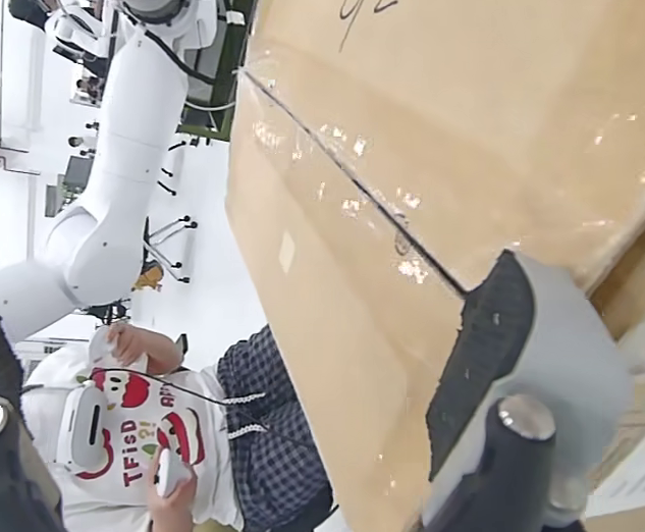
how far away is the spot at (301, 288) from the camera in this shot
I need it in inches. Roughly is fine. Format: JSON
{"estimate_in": 10}
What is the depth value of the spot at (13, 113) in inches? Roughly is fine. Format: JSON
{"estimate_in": 216}
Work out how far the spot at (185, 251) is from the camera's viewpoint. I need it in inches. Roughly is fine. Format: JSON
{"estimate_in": 156}
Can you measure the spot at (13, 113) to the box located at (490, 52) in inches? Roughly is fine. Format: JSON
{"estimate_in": 269}
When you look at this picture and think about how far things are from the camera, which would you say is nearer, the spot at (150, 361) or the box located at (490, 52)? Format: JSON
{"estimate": "box located at (490, 52)"}
